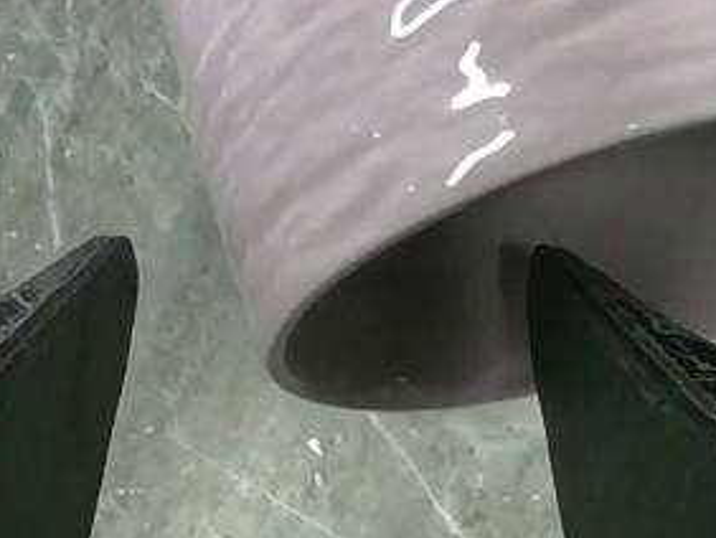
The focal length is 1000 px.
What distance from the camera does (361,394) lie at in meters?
0.150

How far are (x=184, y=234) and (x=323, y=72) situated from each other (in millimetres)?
353

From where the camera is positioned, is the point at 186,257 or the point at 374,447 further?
the point at 186,257

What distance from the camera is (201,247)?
437mm

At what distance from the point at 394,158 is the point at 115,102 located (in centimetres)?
40.2

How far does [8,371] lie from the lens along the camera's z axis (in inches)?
4.51

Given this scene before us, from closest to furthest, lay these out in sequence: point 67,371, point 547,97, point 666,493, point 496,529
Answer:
point 547,97
point 666,493
point 67,371
point 496,529

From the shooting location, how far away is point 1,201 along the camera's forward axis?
0.471 m

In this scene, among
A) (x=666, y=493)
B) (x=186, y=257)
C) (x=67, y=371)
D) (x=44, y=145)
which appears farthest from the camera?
(x=44, y=145)

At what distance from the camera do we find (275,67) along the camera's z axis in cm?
10.0

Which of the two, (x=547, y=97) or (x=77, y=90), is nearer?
(x=547, y=97)

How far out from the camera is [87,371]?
0.473 ft

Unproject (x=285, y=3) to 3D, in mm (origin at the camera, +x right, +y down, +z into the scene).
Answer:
(-7, -27, 99)

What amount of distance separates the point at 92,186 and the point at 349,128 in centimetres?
38.6

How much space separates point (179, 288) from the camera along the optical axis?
43.5cm

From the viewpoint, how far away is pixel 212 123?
110 mm

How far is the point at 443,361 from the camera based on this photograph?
16.2cm

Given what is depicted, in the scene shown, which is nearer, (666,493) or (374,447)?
(666,493)

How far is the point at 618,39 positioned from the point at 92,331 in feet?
0.292

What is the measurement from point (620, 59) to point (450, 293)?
0.083 meters

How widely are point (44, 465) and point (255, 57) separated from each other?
0.062 meters

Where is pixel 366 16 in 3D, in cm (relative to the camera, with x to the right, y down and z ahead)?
(0.1, -2.4, 9.4)

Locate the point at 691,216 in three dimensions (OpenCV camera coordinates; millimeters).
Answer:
(53, -9, 160)
